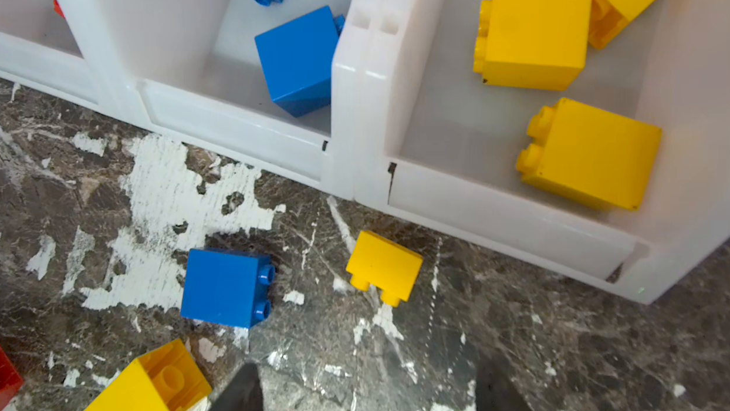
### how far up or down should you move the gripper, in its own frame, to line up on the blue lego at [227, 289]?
53 millimeters down

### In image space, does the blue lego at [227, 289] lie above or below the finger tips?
Above

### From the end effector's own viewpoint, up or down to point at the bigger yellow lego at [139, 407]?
Down

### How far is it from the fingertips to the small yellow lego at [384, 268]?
Around 89 millimeters

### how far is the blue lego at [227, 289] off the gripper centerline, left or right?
66 millimeters left

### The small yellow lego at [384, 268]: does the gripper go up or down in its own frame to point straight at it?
Down

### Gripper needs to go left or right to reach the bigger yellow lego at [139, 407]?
Left

